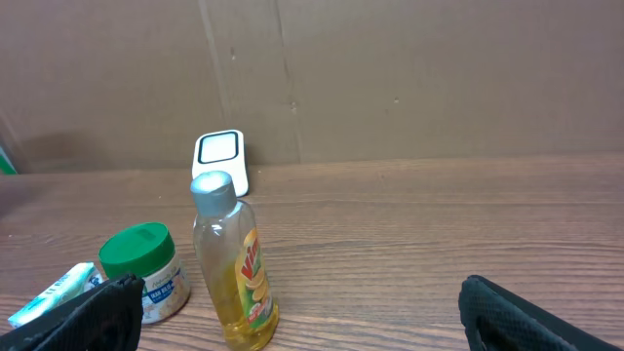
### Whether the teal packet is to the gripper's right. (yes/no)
no

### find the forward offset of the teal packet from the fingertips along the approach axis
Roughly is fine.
16 cm

